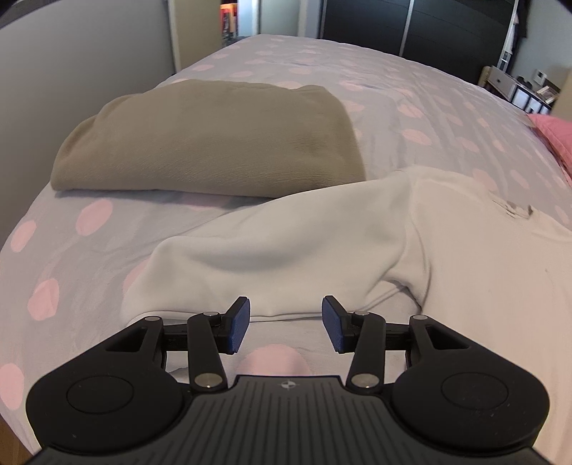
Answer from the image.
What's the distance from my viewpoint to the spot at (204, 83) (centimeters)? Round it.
The spot at (204, 83) sits about 44 centimetres away.
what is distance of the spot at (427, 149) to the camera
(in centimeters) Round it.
The spot at (427, 149) sits about 49 centimetres away.
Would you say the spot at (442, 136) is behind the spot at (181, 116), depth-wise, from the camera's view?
Yes
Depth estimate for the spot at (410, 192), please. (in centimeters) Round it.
Roughly 39 centimetres.
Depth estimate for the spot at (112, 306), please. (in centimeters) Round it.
Roughly 26 centimetres.
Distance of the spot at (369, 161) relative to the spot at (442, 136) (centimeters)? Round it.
They're about 29 centimetres apart.
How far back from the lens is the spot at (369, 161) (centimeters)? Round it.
Estimated at 44 centimetres.
